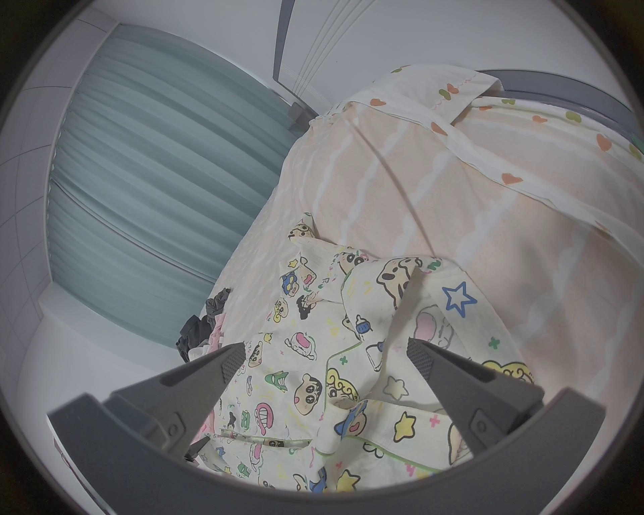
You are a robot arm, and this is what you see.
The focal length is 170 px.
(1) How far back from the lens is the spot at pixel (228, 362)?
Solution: roughly 0.072 metres
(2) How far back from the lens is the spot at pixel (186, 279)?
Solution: roughly 1.479 metres
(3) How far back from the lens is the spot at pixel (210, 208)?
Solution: roughly 1.278 metres
